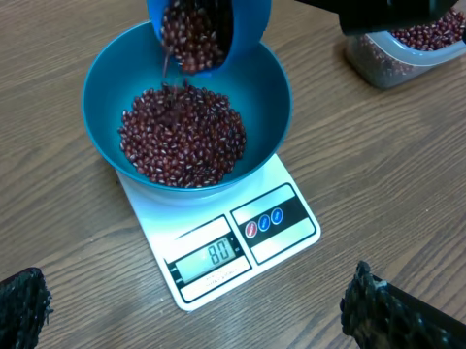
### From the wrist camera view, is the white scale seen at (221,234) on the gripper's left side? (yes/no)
no

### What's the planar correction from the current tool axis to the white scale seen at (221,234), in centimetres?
right 1.9 and down 10.4

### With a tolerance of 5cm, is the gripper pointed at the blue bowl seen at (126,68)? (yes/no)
no

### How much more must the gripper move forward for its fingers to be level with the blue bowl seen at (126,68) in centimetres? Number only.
23.2

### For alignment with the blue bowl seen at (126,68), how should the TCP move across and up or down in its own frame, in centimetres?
left 6.9 and up 3.3

